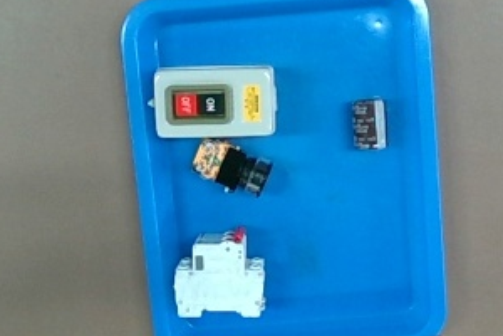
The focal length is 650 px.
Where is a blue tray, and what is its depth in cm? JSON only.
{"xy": [342, 224], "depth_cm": 59.7}
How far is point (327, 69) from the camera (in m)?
0.579
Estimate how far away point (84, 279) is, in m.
0.608
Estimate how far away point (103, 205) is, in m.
0.599
